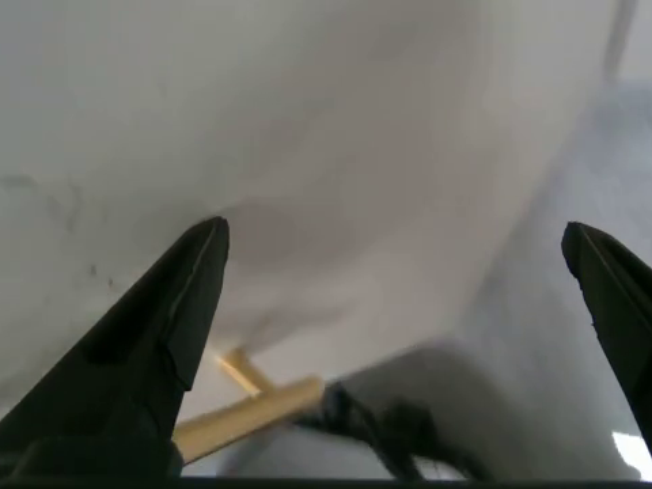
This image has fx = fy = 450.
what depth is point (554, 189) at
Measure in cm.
Roughly 65.5cm.

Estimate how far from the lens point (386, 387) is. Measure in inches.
29.2in from the camera.

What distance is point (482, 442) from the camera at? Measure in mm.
Somewhere near 661mm.

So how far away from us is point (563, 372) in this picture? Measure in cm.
That's 61.4cm.

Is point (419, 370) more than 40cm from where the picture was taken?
yes

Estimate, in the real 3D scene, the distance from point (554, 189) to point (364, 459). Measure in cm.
About 47.7cm.

